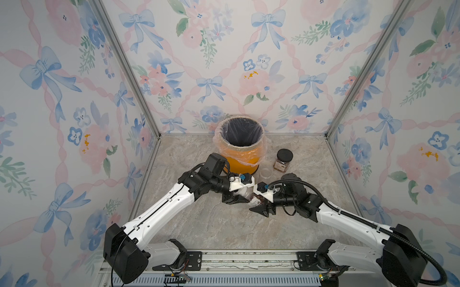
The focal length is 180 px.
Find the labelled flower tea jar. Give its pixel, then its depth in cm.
(284, 155), 99.2 cm
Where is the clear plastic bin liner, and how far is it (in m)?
(234, 137), 1.029 m
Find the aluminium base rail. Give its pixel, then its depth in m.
(286, 267), 0.747 m
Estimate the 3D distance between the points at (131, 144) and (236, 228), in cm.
70.6
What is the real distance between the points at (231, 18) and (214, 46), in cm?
13.5
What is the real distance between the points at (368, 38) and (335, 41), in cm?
14.8
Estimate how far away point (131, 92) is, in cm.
97.0
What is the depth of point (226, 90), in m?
1.014
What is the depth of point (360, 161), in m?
0.973
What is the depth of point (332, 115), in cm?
115.0
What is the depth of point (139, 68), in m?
0.913
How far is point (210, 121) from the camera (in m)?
1.191
